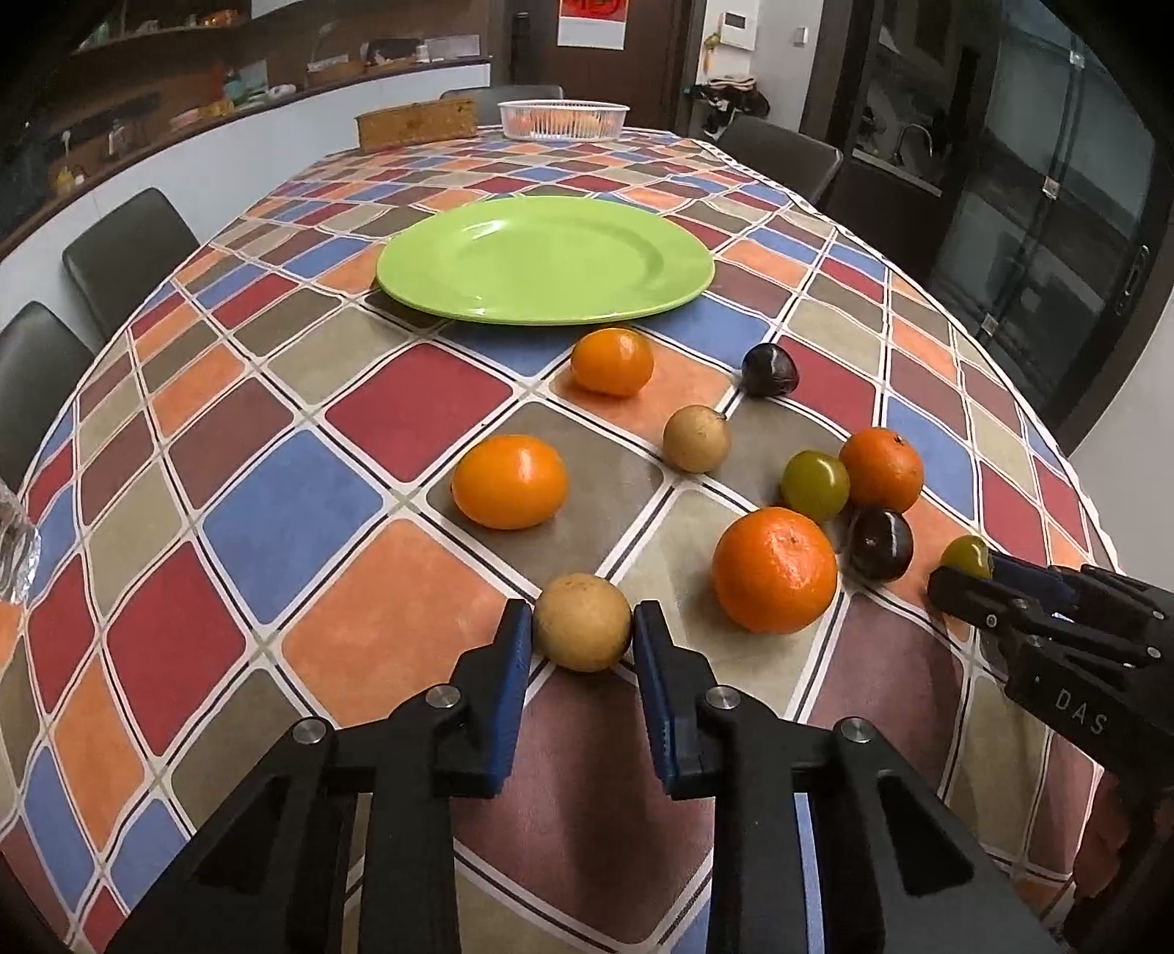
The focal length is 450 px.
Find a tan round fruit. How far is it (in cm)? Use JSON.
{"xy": [580, 614], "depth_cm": 11.2}
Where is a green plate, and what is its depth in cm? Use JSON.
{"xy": [523, 260], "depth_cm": 27.1}
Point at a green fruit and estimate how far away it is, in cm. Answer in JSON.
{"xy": [813, 485], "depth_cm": 15.0}
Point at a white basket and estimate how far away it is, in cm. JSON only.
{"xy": [580, 120], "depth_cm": 62.4}
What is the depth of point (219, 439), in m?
0.172
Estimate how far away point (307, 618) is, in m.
0.128
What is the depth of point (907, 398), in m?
0.226
